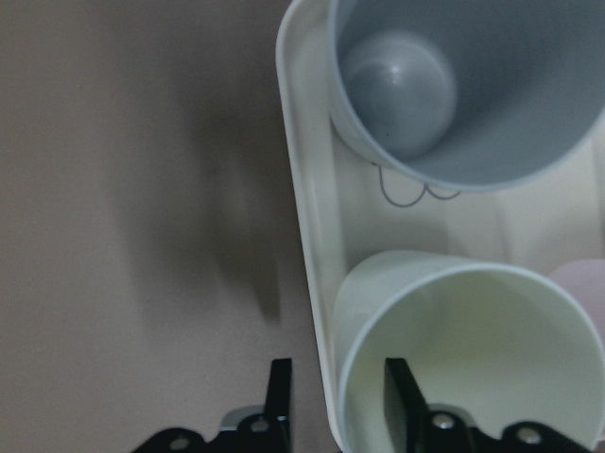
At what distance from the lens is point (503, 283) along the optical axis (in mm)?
162

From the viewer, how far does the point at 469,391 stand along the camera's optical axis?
17.0 cm

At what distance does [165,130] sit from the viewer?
182mm

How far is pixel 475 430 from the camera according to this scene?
10.5cm

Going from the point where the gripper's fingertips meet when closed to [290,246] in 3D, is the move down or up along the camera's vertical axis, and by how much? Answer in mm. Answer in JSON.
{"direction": "up", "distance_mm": 49}

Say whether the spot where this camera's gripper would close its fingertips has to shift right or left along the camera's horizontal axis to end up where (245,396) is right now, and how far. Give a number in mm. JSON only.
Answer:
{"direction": "left", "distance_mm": 39}

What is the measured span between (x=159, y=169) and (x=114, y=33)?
57 millimetres

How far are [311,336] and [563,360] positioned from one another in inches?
3.89

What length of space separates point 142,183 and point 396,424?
5.34 inches

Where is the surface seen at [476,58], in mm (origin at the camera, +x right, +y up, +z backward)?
(62, 62, -159)

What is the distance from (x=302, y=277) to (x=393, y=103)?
0.278 ft

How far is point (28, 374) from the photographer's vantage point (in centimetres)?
19.0

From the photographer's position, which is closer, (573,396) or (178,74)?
(573,396)

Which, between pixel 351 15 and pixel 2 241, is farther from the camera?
pixel 2 241

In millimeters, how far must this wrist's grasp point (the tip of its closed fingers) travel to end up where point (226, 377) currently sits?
60

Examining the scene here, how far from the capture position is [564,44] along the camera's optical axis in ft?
0.401

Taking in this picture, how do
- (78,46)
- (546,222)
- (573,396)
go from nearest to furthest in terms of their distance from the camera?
(573,396) → (78,46) → (546,222)

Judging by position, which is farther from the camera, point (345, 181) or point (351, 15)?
point (345, 181)

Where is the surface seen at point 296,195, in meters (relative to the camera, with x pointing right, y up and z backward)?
(-0.004, 0.014, -0.188)

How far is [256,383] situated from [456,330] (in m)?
0.091

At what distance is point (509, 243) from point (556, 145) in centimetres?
9.4

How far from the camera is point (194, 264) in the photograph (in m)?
0.190

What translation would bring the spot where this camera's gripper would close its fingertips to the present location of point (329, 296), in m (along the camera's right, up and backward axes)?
(-0.002, 0.028, -0.028)

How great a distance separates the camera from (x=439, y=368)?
190 mm

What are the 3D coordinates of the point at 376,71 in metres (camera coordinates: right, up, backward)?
(0.030, 0.066, -0.183)

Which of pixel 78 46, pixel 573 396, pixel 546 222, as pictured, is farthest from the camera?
pixel 546 222

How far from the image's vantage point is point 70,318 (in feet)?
0.618
